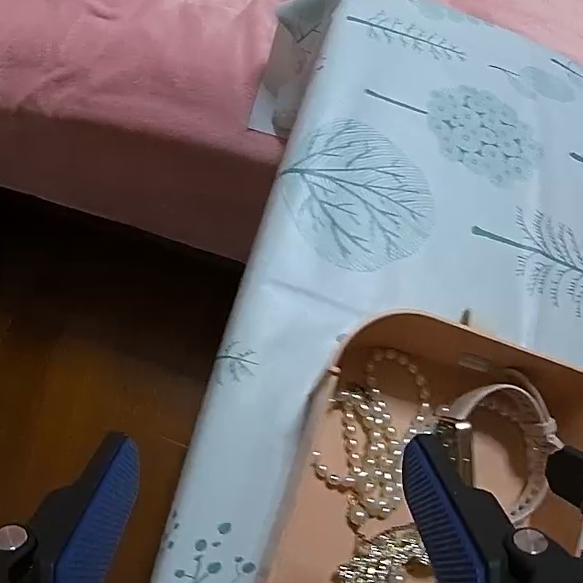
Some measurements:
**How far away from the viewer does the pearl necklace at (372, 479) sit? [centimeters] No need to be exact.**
21 centimeters.

